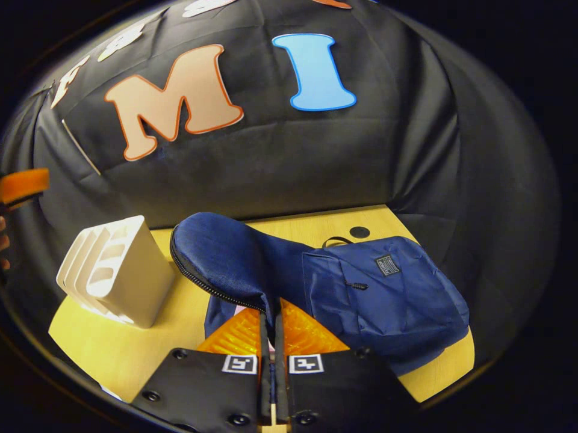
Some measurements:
- Is the white bookshelf @ [123, 276] located more distant from the camera compared to the spot at [143, 108]?
- no
- Between the spot at [216, 130] and the white bookshelf @ [123, 276], how far is it?
- 42.6cm
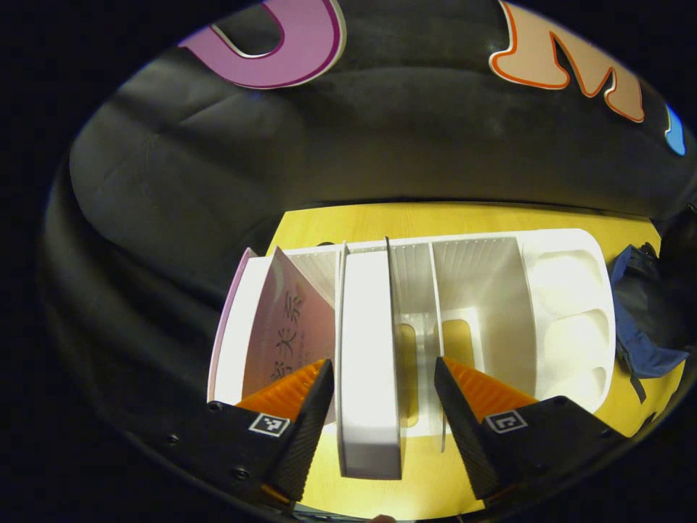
- Is the pink book @ [292, 327] located more distant from the camera compared to the spot at [571, 200]?
- no
- Between the white book @ [368, 407] and the white bookshelf @ [564, 276], how far is it?
- 21.9cm
